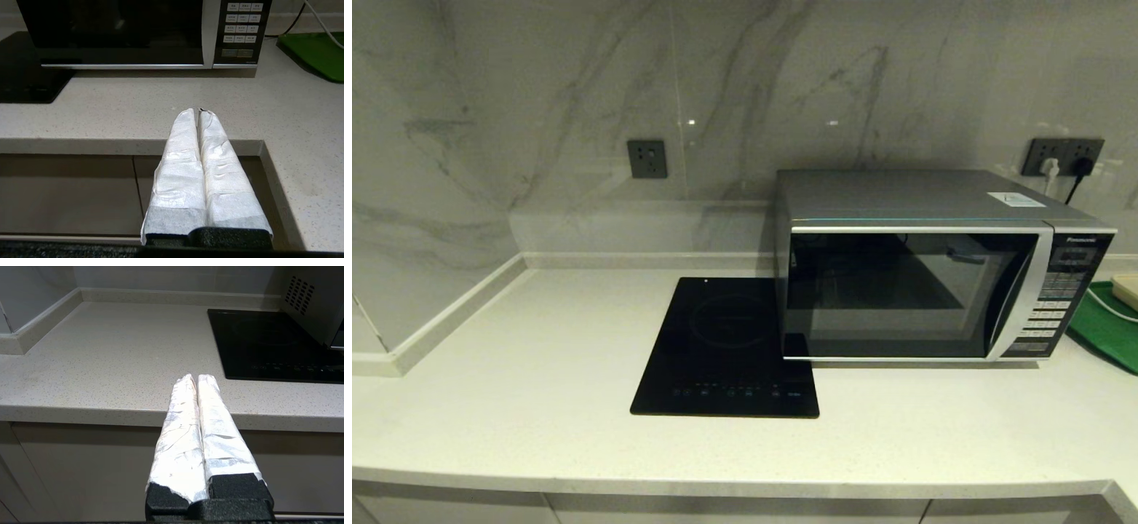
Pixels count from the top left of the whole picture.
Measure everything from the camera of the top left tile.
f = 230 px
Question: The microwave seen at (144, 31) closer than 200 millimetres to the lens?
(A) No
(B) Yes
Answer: A

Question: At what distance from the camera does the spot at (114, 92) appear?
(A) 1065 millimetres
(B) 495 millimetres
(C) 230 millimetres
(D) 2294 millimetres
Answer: B

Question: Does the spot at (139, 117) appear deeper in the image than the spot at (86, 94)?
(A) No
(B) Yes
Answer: A

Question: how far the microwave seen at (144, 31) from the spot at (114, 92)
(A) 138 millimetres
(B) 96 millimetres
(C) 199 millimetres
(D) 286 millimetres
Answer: A

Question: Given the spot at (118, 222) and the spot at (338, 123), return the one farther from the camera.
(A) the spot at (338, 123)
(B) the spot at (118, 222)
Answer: B

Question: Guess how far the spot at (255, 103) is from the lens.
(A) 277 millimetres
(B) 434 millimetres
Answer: B

